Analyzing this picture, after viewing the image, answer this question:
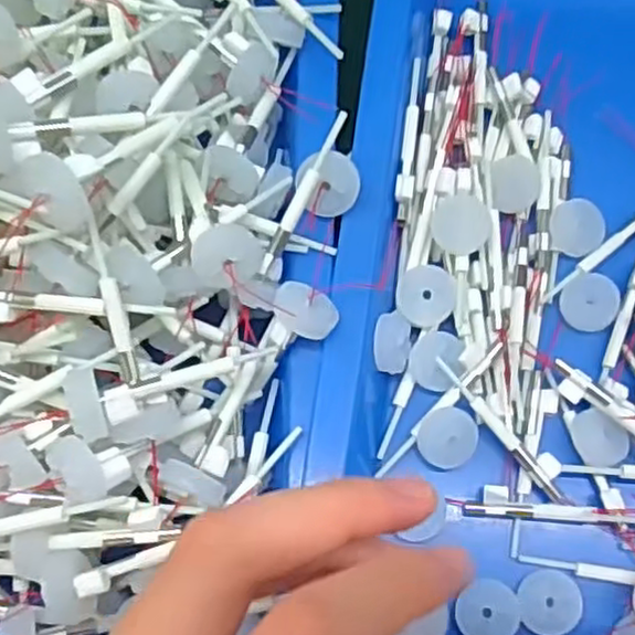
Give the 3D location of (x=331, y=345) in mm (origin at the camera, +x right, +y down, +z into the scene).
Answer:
(5, 9, 253)

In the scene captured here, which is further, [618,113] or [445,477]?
[618,113]

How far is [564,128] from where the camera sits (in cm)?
30.3

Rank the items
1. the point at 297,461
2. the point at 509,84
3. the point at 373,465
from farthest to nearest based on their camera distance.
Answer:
1. the point at 509,84
2. the point at 373,465
3. the point at 297,461

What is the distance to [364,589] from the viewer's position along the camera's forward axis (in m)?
0.132

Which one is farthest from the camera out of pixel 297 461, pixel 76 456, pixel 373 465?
pixel 373 465

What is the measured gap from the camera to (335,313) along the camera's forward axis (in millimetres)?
250

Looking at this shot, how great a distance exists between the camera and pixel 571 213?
0.938 ft

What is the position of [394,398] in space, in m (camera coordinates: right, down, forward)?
(0.028, 0.029, 0.273)

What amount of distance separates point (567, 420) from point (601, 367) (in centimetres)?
2.4

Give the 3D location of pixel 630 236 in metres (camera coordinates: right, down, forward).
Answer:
(0.117, -0.030, 0.283)

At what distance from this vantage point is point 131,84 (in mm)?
254

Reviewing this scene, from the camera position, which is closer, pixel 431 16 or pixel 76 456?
pixel 76 456

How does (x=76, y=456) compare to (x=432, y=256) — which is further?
(x=432, y=256)

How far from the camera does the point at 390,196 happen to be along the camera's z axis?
27.4 centimetres

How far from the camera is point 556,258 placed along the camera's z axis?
0.287 m

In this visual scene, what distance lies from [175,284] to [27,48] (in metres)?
0.084

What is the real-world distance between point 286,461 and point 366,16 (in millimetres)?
167

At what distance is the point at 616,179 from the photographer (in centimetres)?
29.5

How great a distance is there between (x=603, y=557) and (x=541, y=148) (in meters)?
0.153

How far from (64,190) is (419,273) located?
0.403 ft

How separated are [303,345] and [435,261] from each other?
64 mm

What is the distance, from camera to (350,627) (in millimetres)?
127
